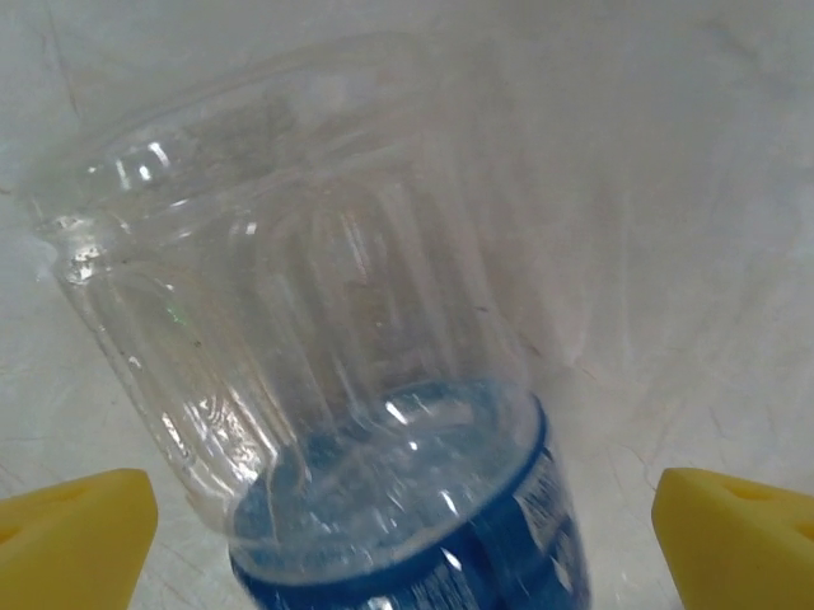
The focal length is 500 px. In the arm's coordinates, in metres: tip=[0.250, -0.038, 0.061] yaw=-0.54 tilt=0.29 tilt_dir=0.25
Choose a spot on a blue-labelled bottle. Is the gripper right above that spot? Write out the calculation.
Blue-labelled bottle: pixel (270, 266)
Spot straight below the gripper: (403, 495)
Gap right in the picture ≈ -0.023 m
Gap up in the picture ≈ 0.037 m
Picture right, in the arm's axes = (cos(yaw), sin(yaw)) = (cos(-0.54), sin(-0.54)) = (0.858, -0.514)
Picture up, in the arm's axes = (-sin(yaw), cos(yaw)) = (0.514, 0.858)
Move = gap right * picture right + gap up * picture up = -0.023 * (0.858, -0.514) + 0.037 * (0.514, 0.858) = (-0.001, 0.044) m
Goal = tip + move = (0.250, -0.038) + (-0.001, 0.044) = (0.249, 0.006) m
Distance to move = sqrt((-0.001)^2 + 0.044^2) = 0.044 m
Lined up (within 0.02 m)? 0.044 >= 0.02, so no
